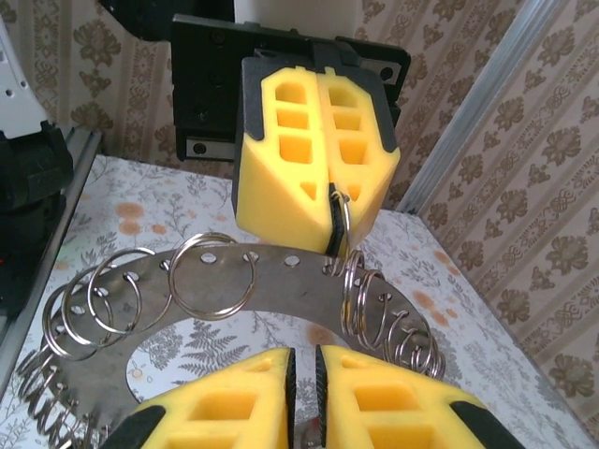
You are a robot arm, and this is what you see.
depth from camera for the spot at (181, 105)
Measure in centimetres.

Close to 15.1 cm.

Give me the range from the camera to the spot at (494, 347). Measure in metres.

0.597 m or so.

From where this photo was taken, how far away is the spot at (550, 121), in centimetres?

67.6 cm, roughly.

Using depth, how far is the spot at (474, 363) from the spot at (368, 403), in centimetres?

About 56.8 cm, straight-line.

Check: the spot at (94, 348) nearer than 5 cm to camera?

no

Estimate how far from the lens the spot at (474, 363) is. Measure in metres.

Maybe 0.550 m.

